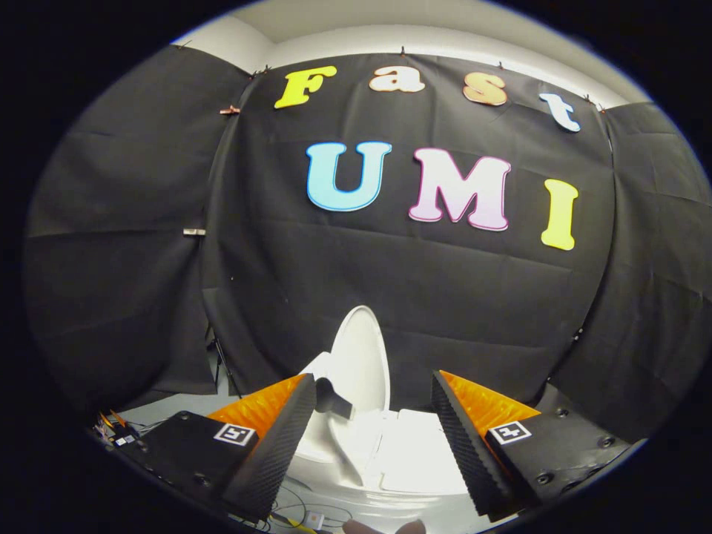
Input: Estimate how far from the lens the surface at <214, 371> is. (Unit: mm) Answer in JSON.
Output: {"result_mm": 1389}
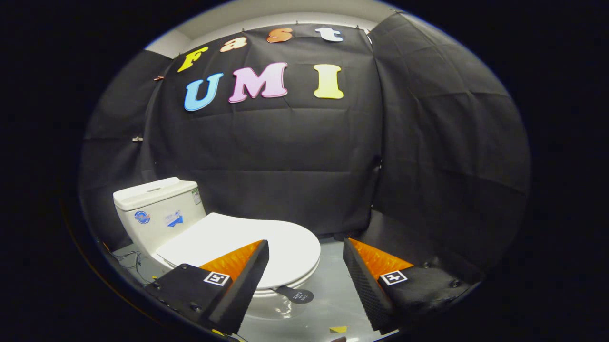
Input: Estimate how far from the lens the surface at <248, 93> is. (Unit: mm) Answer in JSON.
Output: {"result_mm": 791}
